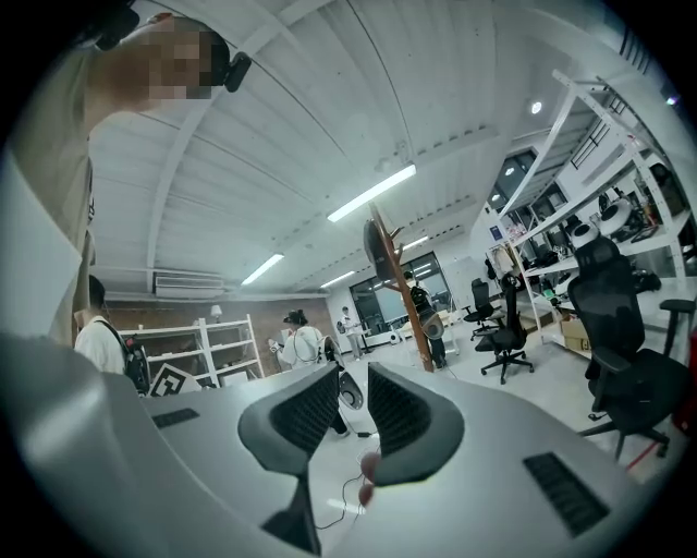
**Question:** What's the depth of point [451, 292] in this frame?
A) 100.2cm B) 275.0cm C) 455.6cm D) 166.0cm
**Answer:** C)

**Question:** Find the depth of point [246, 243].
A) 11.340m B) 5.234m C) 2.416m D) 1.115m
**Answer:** C)

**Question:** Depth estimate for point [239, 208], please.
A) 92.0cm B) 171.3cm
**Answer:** B)

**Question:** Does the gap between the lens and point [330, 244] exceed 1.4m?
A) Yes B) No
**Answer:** A)

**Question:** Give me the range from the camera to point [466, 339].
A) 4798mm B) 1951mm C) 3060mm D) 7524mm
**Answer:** C)

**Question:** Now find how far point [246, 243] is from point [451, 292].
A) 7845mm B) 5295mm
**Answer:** B)

